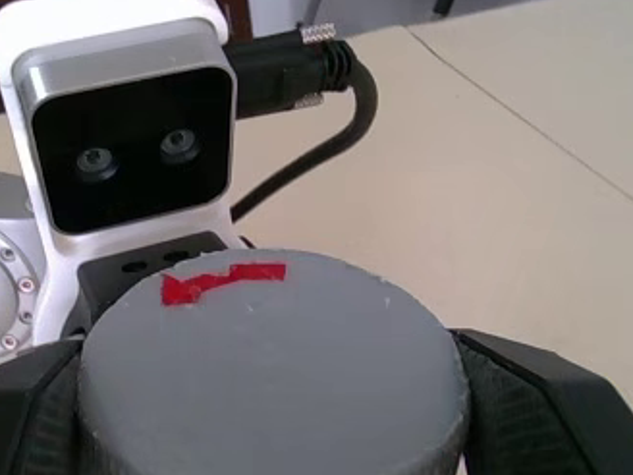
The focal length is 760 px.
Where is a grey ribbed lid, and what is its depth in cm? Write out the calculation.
Pixel: (275, 421)
Edge pixels: (80, 408), (466, 408)
Size in pixels = 466 - 80 = 386 px
True size ~ 4.5 cm
Distance from the camera = focal length * true size / size in pixels = 760 * 4.5 / 386 = 8.9 cm
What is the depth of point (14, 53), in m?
0.14
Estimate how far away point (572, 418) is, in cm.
7.1
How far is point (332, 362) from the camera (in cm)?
9.2
